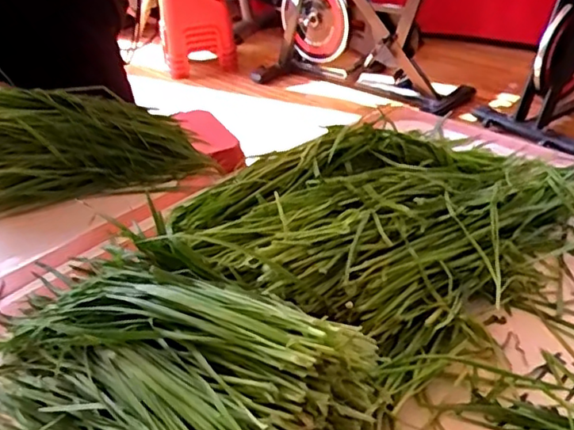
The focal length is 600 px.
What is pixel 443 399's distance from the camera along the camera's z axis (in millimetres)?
467

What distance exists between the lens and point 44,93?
0.775m

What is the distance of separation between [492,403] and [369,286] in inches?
5.07

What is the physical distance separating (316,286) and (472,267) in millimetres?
150

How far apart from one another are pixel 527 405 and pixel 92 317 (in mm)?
340

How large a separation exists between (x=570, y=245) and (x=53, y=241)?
55.5 centimetres

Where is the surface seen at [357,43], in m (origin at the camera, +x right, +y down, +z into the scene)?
(0.317, -0.766, 2.709)

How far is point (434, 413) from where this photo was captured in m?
0.459

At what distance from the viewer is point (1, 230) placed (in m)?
0.709

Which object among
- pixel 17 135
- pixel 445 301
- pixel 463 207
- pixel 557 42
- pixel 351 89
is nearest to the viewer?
pixel 445 301

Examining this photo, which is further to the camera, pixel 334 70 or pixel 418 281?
pixel 334 70

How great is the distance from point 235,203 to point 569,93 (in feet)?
7.152

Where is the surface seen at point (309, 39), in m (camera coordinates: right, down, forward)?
(0.103, -0.810, 2.781)

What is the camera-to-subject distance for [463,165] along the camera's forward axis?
27.98 inches

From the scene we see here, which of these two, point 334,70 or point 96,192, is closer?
point 96,192

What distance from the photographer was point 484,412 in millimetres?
460

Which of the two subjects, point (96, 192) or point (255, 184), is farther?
point (96, 192)

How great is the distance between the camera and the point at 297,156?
658mm

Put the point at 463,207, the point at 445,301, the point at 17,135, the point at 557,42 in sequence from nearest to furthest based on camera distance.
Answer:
the point at 445,301, the point at 463,207, the point at 17,135, the point at 557,42

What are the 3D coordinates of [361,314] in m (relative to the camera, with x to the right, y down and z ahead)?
(0.061, 0.082, 0.497)

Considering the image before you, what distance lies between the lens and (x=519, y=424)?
449mm

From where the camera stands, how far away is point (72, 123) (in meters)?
0.755

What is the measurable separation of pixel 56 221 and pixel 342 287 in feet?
1.251
